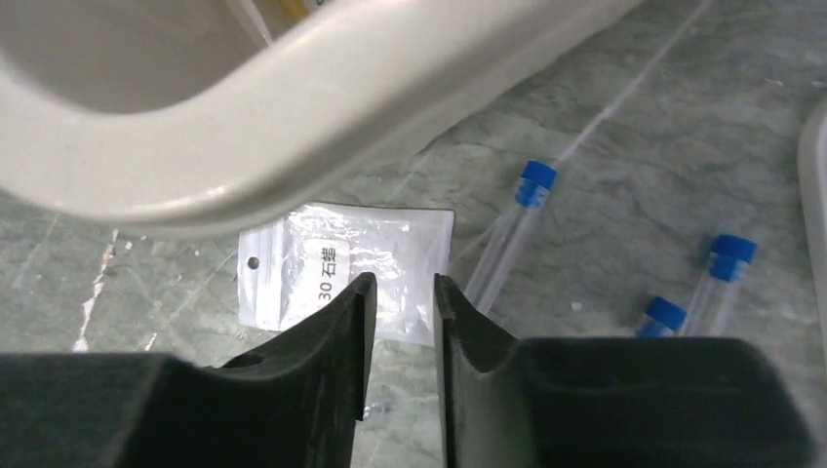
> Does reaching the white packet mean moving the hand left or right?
left
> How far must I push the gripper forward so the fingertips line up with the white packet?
roughly 0.037 m
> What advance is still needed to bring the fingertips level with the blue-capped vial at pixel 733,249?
roughly 0.019 m
